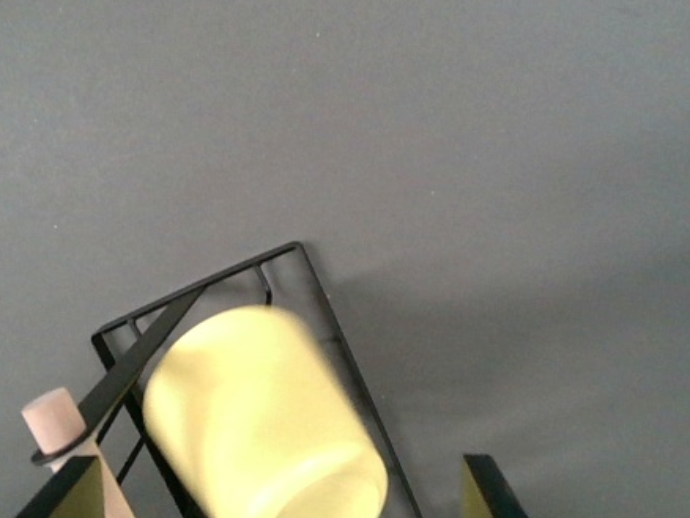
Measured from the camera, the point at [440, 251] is thirty-four centimetres away.
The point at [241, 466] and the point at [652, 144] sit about twenty-seven centimetres from each other.
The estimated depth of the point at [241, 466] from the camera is twenty-one centimetres.
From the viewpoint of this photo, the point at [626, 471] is thirty-seven centimetres away.
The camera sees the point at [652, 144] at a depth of thirty-three centimetres.
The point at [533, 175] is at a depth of thirty-four centimetres.
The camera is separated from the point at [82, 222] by thirty-three centimetres.
